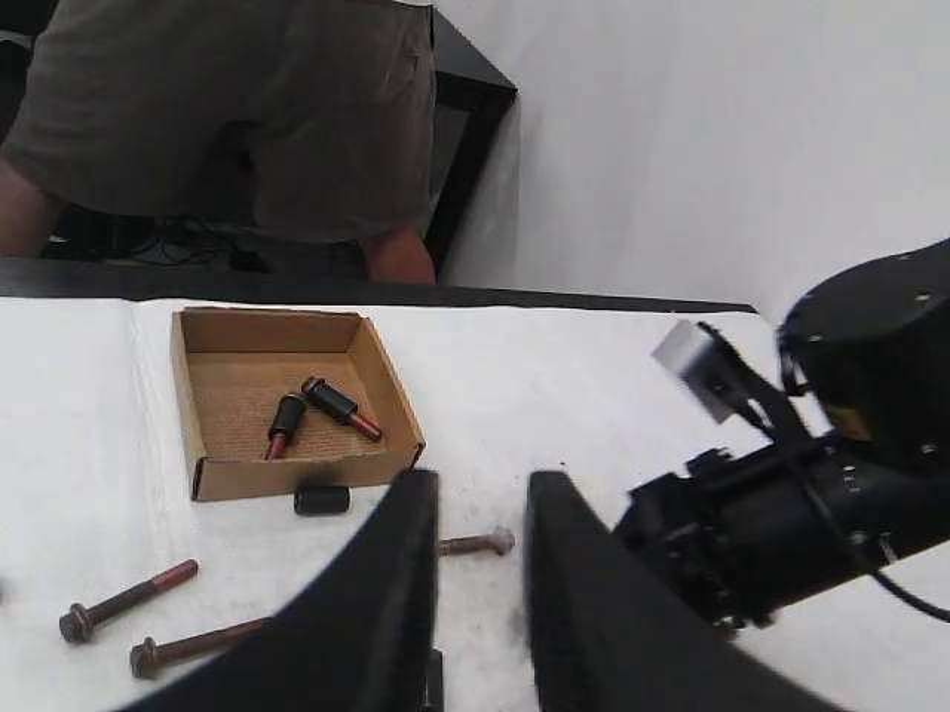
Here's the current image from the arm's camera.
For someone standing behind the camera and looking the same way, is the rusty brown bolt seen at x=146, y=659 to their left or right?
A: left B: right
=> A
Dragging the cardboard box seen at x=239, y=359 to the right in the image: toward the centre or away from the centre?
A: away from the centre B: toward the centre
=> B
